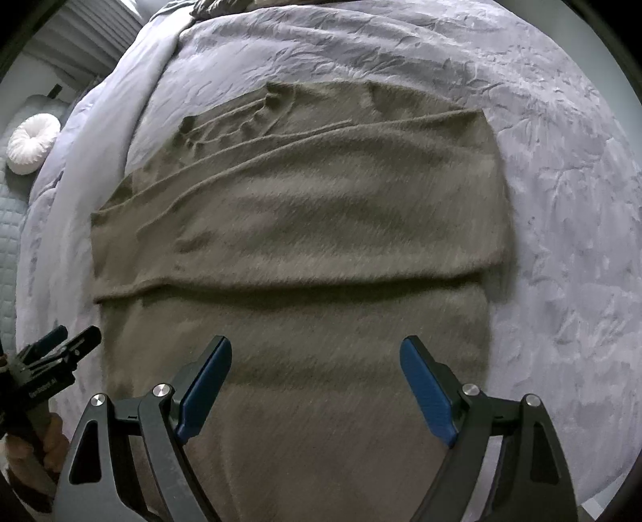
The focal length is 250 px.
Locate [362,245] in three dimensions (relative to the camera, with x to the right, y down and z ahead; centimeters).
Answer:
(3.5, -2.2, 18.1)

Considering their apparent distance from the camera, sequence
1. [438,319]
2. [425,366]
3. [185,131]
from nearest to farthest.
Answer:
[425,366] < [438,319] < [185,131]

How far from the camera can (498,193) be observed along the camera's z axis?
15.0 cm

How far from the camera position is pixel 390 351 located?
0.16 meters

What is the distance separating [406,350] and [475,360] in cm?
8.2

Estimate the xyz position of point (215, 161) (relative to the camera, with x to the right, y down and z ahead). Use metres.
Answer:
(-0.107, -0.123, 0.230)

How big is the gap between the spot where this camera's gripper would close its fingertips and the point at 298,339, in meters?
0.05

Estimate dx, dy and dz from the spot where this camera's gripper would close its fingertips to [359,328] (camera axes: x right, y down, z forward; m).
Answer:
(0.030, 0.000, 0.040)

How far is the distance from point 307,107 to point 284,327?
216 millimetres

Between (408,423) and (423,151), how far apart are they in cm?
21.6

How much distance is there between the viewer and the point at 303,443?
0.515 ft

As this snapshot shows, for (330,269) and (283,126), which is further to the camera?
(283,126)

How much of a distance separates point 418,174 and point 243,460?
285 millimetres

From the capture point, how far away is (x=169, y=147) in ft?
0.85

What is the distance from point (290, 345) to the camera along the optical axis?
179 millimetres

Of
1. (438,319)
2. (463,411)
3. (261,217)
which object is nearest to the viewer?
(463,411)

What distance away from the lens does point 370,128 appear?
7.59 inches

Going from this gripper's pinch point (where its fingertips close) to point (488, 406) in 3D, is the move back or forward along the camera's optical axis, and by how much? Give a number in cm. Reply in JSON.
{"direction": "back", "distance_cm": 7.2}

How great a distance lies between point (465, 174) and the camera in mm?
165

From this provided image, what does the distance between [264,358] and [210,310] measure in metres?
0.07

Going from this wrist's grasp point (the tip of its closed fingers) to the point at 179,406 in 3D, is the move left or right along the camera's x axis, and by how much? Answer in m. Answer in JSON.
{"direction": "left", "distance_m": 0.045}

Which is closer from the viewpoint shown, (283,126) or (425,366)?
(425,366)

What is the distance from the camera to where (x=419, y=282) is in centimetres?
16.3

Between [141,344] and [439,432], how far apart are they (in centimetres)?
28.8

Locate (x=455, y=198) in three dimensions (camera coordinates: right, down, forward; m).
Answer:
(0.111, -0.061, 0.166)

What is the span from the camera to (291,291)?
18.8 cm
